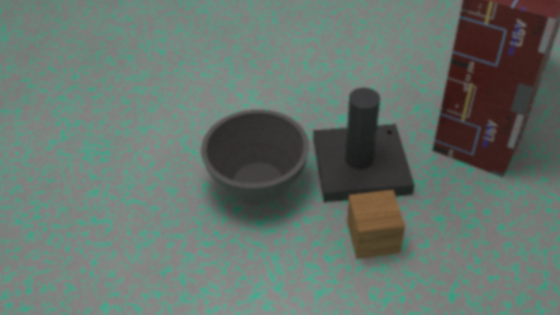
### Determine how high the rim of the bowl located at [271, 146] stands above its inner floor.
4.2 centimetres.

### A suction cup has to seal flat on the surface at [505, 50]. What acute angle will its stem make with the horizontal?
0 degrees.

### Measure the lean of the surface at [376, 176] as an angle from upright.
90 degrees.

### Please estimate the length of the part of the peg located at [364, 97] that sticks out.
6.9 centimetres.

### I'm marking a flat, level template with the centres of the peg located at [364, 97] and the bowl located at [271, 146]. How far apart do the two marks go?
8.6 centimetres.

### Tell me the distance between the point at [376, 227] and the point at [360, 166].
7.7 centimetres.

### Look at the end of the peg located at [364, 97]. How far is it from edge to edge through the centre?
2.4 centimetres.

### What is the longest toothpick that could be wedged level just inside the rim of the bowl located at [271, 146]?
7.7 centimetres.

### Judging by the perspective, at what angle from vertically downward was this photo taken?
43 degrees.

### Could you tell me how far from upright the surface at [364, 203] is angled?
90 degrees.

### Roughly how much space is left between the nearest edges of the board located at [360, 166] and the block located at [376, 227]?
2.0 centimetres.

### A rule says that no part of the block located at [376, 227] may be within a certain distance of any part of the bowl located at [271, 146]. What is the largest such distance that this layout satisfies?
4.1 centimetres.

